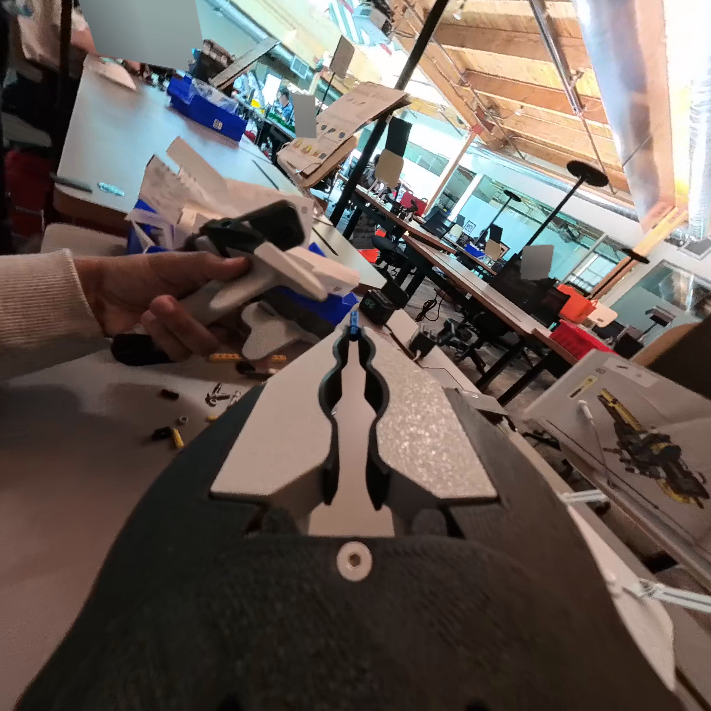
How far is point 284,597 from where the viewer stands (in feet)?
0.150

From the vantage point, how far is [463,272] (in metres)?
2.342

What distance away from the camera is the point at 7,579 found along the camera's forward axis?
0.549 feet

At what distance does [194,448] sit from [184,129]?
1.533 meters

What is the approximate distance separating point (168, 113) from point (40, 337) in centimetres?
151.4

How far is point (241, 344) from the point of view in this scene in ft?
0.845

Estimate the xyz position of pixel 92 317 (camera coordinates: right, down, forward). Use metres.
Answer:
(-0.182, -0.026, 0.207)

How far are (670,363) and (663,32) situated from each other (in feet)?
13.394

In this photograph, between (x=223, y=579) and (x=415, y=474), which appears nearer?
(x=223, y=579)

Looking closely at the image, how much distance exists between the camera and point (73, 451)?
227 mm

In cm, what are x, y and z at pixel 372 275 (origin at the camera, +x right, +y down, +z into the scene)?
(5.3, -25.1, 93.4)

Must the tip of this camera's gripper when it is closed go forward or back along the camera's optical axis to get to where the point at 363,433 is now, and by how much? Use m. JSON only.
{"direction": "forward", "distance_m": 0.251}

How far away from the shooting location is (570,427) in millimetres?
370

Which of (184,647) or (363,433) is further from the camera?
(363,433)

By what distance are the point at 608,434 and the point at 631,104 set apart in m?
4.357

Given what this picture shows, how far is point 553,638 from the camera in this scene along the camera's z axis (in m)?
0.042

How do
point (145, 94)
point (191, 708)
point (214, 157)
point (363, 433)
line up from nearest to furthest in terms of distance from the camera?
point (191, 708) < point (363, 433) < point (214, 157) < point (145, 94)

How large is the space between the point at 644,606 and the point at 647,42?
4198mm

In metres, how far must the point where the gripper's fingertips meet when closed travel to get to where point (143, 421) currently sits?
0.237

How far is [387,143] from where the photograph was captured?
8.277ft

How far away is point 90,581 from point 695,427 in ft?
1.753

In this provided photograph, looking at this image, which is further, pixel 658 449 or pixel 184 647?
pixel 658 449

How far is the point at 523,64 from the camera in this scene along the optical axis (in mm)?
4825

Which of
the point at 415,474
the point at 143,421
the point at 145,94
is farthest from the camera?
the point at 145,94

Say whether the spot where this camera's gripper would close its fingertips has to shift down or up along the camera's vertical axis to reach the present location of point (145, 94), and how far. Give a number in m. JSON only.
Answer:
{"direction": "up", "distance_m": 1.095}

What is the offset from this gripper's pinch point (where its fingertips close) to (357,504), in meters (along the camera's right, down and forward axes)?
(0.002, 0.172, 0.163)

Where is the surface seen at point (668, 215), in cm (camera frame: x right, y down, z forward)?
(511.9, -228.9, 487.1)
